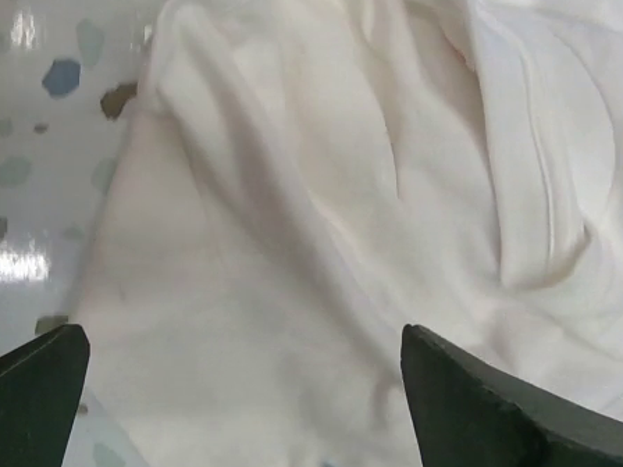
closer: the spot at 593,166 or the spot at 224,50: the spot at 224,50
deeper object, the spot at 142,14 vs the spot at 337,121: the spot at 337,121
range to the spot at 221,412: 250mm
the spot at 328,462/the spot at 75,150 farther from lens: the spot at 328,462
